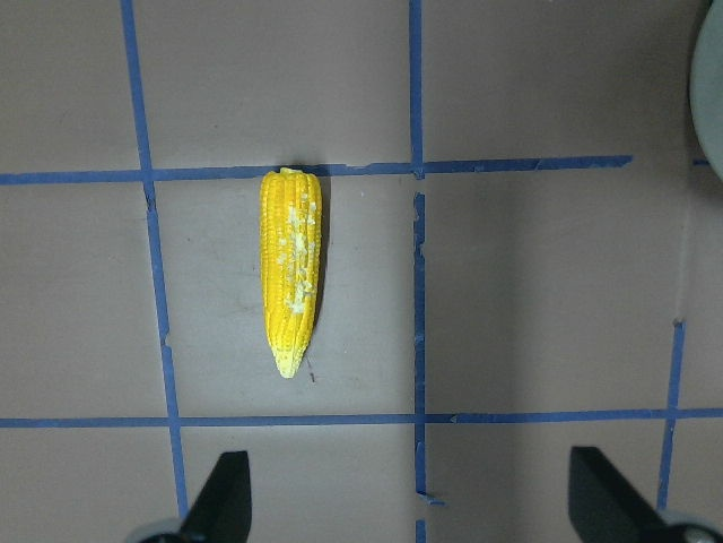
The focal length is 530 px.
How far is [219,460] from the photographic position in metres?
0.134

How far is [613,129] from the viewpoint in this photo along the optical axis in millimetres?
448

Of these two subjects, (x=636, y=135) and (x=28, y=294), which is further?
(x=28, y=294)

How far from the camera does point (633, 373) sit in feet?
1.639

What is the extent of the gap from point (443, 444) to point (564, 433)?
0.118 meters

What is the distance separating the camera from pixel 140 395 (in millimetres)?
515

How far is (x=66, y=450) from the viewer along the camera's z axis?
53.4cm

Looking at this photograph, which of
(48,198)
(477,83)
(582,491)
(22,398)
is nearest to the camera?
(582,491)

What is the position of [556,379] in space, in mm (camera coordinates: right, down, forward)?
(176, 103, 503)

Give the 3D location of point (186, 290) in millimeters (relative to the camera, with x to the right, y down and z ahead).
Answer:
(-170, 18, 490)

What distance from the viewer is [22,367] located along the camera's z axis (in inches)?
20.08

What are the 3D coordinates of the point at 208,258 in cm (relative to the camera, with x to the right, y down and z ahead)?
(-14.8, -1.1, 48.2)

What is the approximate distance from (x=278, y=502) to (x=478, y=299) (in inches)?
11.49

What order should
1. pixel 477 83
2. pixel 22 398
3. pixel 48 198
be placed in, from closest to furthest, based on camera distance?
1. pixel 477 83
2. pixel 48 198
3. pixel 22 398

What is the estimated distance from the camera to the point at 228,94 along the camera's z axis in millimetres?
447

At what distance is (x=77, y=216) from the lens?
475 millimetres

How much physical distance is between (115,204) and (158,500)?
30.6cm

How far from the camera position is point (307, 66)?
0.440m

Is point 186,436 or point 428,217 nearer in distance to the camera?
point 428,217

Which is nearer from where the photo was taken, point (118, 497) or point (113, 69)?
point (113, 69)

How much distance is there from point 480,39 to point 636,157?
6.60 inches

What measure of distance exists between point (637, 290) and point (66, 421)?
1.848 feet

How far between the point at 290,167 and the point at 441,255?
0.505 feet
